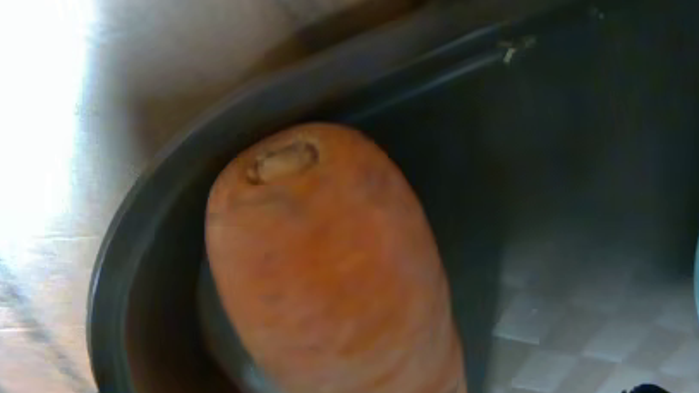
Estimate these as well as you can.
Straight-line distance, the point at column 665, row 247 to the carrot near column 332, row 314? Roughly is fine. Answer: The Euclidean distance from the point at column 665, row 247 to the carrot near column 332, row 314 measures 0.07 m.
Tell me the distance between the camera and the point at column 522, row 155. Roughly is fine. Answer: The estimated depth of the point at column 522, row 155 from the camera is 0.09 m.
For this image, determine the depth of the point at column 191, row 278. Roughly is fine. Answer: The point at column 191, row 278 has a depth from the camera of 0.09 m.
